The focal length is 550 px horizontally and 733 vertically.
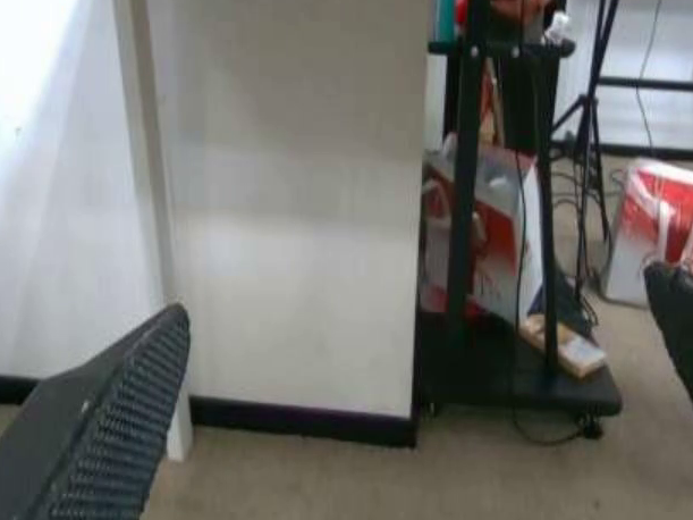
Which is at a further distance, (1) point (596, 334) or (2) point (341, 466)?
(1) point (596, 334)

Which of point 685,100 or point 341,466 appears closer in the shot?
point 341,466

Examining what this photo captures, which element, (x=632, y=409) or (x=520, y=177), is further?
(x=632, y=409)

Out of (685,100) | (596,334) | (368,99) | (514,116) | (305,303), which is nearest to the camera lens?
(368,99)

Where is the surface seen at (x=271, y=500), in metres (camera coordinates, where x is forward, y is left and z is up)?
(0.982, 0.130, -0.317)

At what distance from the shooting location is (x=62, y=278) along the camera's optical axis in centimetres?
107.6

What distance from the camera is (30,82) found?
96.9 centimetres

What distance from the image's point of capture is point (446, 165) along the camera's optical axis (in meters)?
1.180

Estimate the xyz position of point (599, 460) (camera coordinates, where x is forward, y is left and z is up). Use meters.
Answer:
(1.067, -0.498, -0.295)

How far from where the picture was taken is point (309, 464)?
41.44 inches

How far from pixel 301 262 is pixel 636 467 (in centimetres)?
71.6

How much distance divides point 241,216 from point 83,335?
0.389 meters

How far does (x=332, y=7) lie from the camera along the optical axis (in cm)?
87.6

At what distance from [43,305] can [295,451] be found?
1.761ft

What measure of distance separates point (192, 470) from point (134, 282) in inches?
11.28

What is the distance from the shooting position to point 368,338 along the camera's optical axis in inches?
40.87

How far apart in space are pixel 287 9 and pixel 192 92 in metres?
0.196

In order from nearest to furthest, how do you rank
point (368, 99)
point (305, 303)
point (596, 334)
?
point (368, 99), point (305, 303), point (596, 334)

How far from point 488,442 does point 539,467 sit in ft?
0.338

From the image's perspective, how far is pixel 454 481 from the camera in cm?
101.9

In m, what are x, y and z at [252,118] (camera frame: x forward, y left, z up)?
(0.943, 0.158, 0.179)

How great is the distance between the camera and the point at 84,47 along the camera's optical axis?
0.941 metres

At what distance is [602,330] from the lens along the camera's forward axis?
4.786 ft
